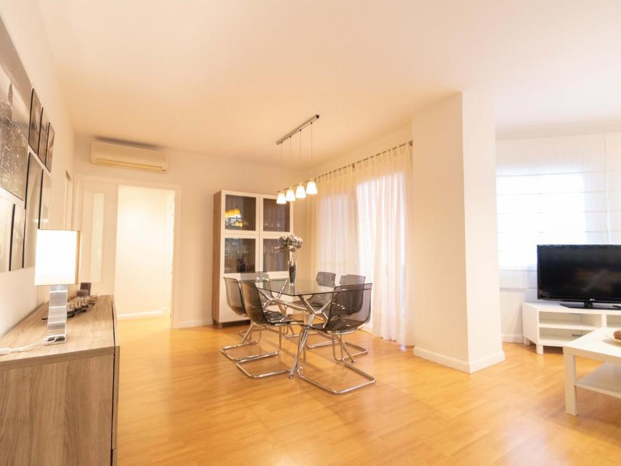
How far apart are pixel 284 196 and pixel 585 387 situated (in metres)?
3.24

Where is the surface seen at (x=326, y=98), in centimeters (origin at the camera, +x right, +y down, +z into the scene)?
(17, -136, 325)

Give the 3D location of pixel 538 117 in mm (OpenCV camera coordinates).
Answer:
(2692, -1363, 3671)

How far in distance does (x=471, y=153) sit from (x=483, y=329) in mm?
1743

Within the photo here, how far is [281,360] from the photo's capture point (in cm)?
332

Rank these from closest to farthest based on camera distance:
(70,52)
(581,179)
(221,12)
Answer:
1. (221,12)
2. (70,52)
3. (581,179)

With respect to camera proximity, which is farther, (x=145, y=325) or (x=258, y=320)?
(x=145, y=325)

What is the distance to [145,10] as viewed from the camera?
2.10 m

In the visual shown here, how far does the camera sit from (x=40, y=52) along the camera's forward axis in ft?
7.17

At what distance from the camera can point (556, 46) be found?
235 centimetres

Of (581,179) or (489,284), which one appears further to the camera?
(581,179)

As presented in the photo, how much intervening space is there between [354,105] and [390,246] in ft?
5.69

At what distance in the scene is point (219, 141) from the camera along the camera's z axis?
458 cm

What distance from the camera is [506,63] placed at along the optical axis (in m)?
2.59

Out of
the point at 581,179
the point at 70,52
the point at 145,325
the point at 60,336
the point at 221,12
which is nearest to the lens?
the point at 60,336

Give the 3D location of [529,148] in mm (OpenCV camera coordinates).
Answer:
(2813, -1081, 3994)

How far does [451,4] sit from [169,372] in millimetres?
3683

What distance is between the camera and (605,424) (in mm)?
2025

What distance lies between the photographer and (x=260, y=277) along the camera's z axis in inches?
177

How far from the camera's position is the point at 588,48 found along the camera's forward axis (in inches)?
93.4

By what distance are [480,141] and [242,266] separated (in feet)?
11.9

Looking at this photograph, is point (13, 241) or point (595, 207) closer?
point (13, 241)

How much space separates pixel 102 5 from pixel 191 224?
130 inches
